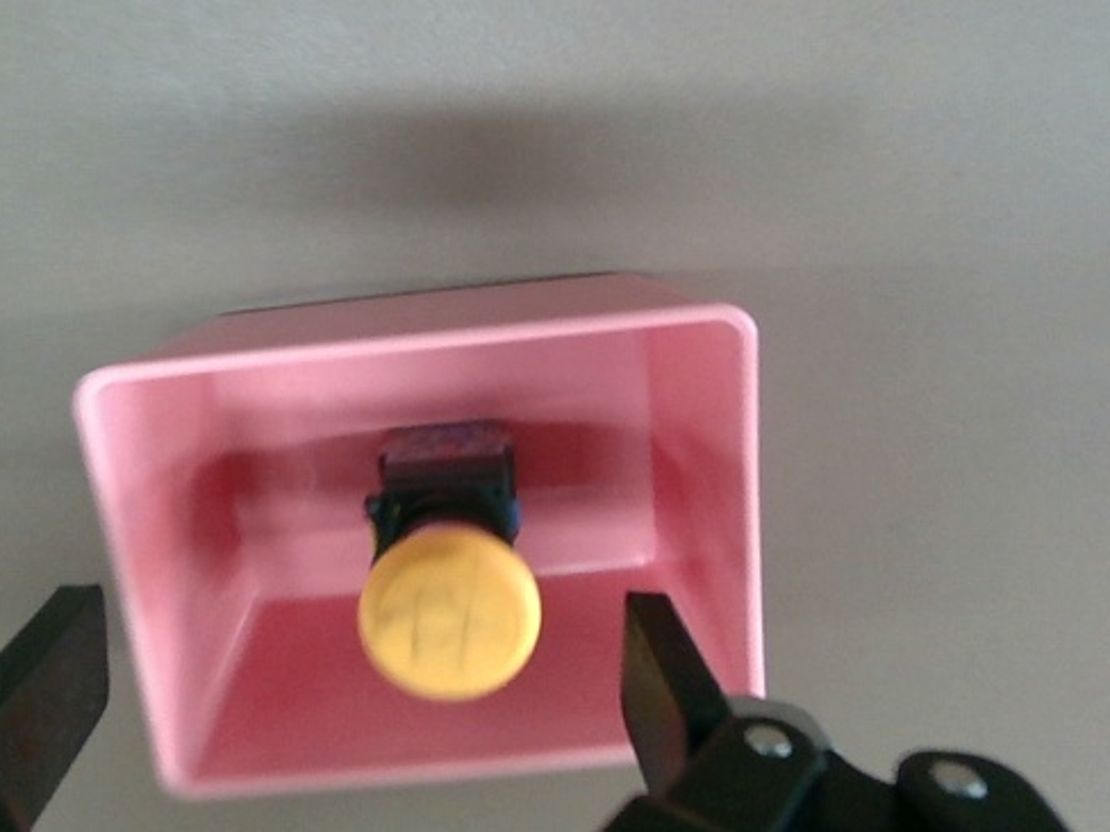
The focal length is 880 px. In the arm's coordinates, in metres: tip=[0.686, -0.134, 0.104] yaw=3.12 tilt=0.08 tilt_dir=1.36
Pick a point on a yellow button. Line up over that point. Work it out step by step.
Yellow button: pixel (453, 598)
Where the gripper would land: (388, 492)
Gap right in the picture ~ 0.015 m
Gap up in the picture ~ -0.010 m
Picture right, in the arm's axes = (cos(yaw), sin(yaw)) = (cos(3.12), sin(3.12)) = (-1.000, 0.022)
Picture up, in the arm's axes = (-sin(yaw), cos(yaw)) = (-0.022, -1.000)
Move = gap right * picture right + gap up * picture up = 0.015 * (-1.000, 0.022) + (-0.010) * (-0.022, -1.000) = (-0.015, 0.010) m
New position = tip + move = (0.686, -0.134) + (-0.015, 0.010) = (0.671, -0.124) m
Length of the move = sqrt((-0.015)**2 + 0.010**2) = 0.018 m
Lined up already (within 0.02 m)? 0.018 < 0.02, so yes
